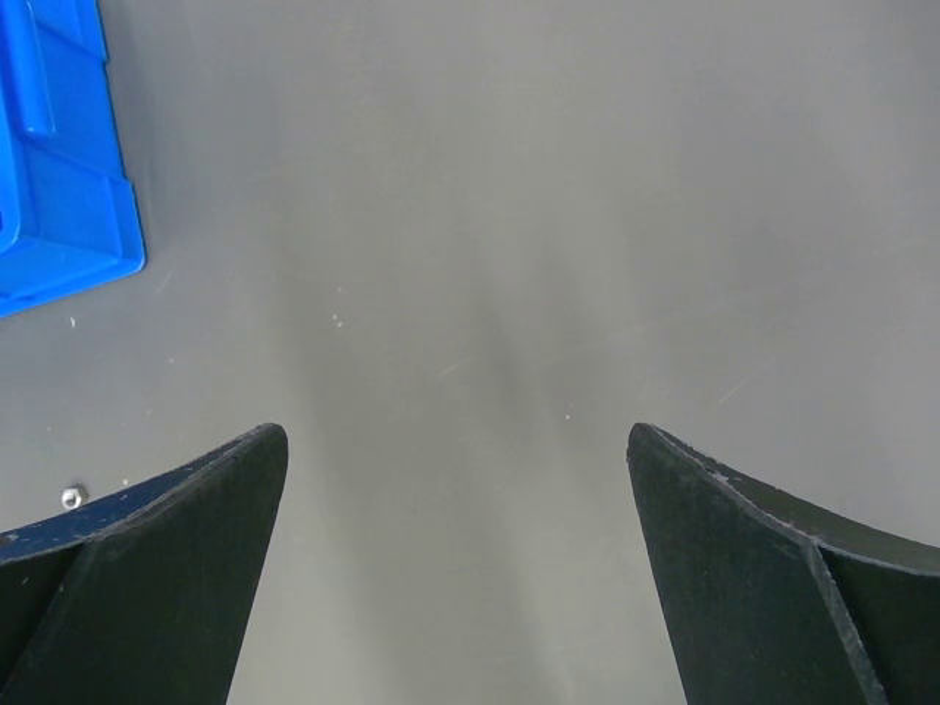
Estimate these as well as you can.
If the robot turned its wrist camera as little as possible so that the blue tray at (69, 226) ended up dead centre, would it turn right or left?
Left.
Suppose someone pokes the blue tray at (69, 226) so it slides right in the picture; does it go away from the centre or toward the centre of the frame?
Toward the centre.
